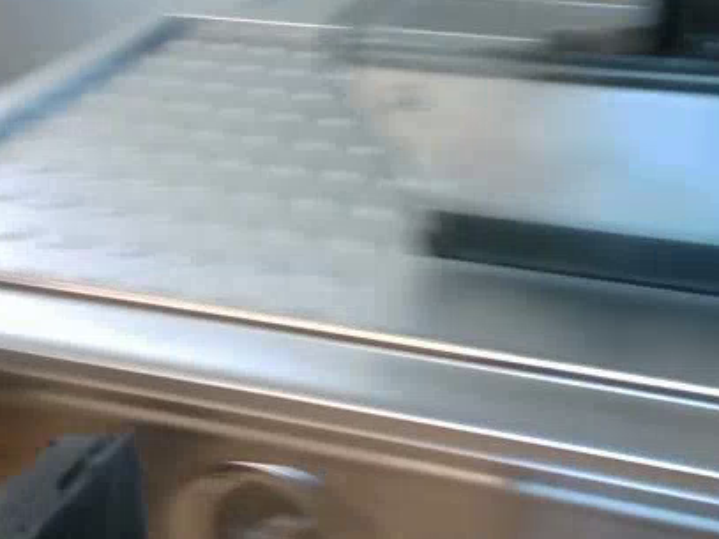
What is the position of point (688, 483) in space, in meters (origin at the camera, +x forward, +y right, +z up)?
(0.198, 0.061, -0.040)

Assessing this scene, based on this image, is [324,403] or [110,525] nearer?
[110,525]

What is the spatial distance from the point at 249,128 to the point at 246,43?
3.22 inches

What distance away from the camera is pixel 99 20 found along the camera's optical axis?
1177 millimetres

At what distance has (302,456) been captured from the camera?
0.763 feet

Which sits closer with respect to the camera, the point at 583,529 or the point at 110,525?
the point at 110,525

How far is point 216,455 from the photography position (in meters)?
0.242

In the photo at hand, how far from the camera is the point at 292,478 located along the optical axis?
23.7 cm

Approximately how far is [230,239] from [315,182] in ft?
0.124

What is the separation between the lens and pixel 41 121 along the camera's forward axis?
36.2 cm

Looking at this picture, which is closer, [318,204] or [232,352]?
[232,352]

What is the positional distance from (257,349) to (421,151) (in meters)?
0.080

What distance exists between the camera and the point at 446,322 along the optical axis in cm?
24.6

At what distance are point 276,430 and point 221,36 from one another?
0.770 feet

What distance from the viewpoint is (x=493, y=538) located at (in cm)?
22.3

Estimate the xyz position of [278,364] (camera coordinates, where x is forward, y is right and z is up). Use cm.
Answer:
(23.6, -1.7, -2.1)

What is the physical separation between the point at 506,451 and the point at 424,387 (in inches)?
0.91

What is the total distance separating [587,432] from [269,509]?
7.6 cm

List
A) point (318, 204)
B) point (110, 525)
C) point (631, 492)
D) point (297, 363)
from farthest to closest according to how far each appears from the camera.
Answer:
point (318, 204)
point (297, 363)
point (631, 492)
point (110, 525)

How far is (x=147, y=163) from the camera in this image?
330 mm

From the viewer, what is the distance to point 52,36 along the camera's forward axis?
3.954 ft

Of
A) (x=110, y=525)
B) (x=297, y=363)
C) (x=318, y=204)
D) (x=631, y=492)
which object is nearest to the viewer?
(x=110, y=525)

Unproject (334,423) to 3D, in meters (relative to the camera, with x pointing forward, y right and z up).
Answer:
(0.226, -0.005, -0.032)
